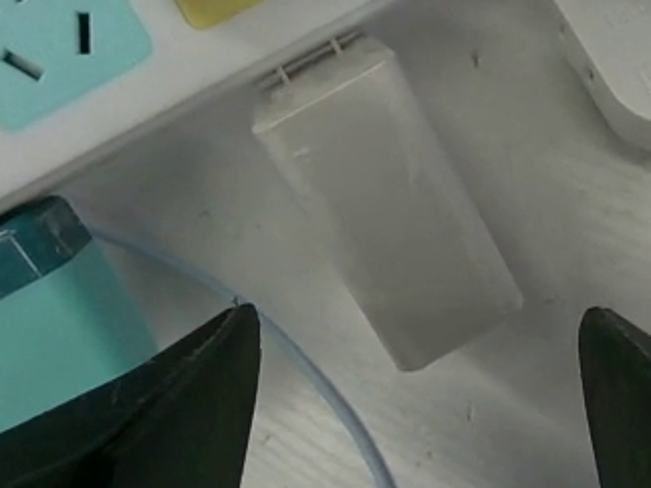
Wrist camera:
If a card slides sideways across the lens and the small white plug at (389, 210) is still visible after the teal plug at (7, 321) is hidden, which side did the card come from, left or right? left
Suppose the teal plug at (7, 321) stays put and the small white plug at (389, 210) gets nudged toward it. Seen from the camera, does the small white plug at (389, 210) slide right or left? left
With y measured upward from the image's bottom edge, which of the teal plug at (7, 321) or the small white plug at (389, 210) comes first when sorting by y descending? the small white plug
